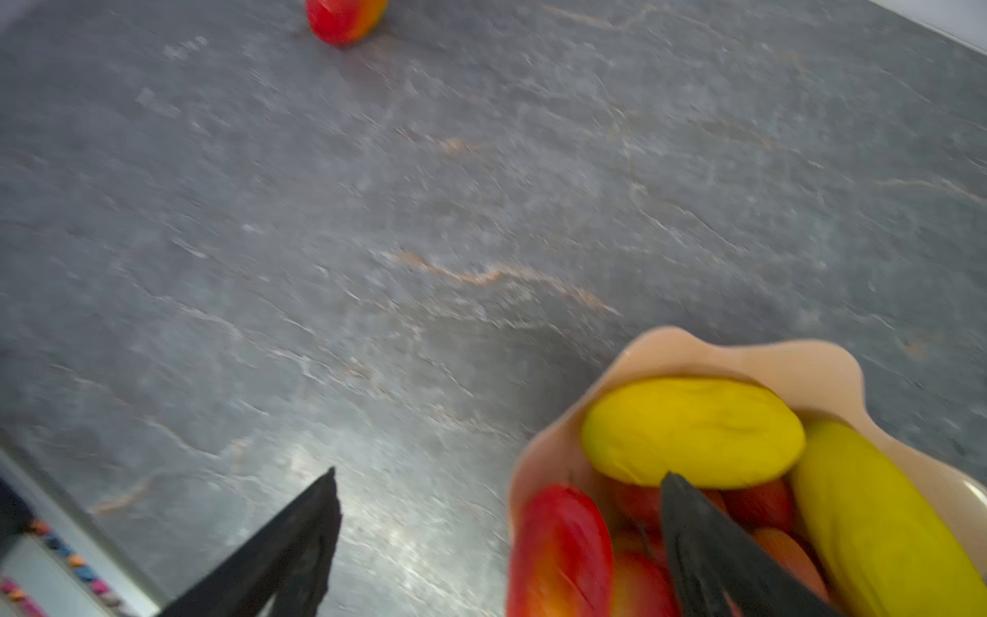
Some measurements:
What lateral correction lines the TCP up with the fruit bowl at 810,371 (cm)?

17.4 cm right

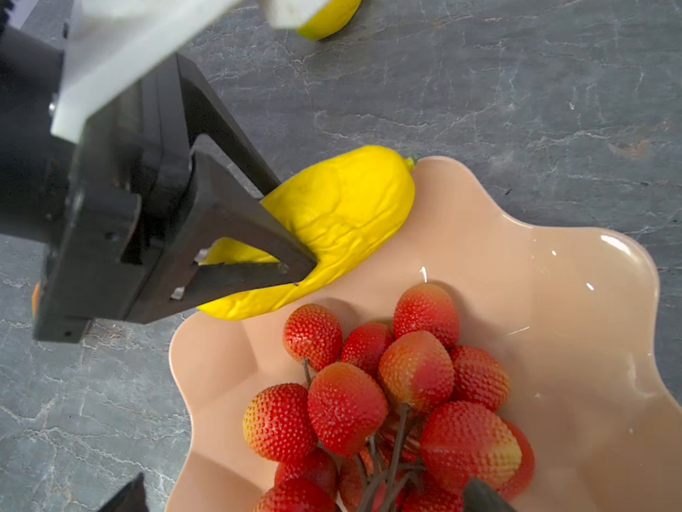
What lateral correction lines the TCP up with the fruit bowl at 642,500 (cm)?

14.0 cm right

